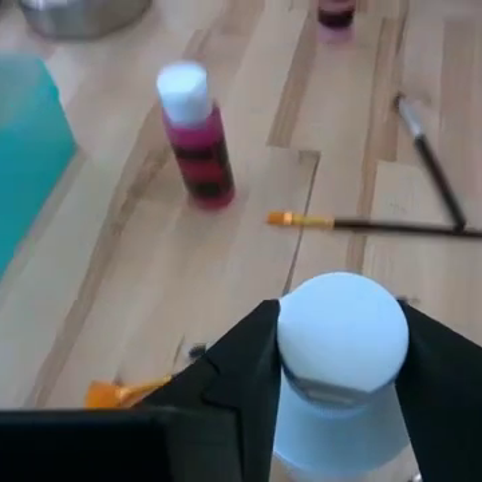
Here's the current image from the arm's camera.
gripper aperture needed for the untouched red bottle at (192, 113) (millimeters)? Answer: 32 mm
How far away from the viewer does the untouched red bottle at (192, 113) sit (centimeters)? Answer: 23.3 cm
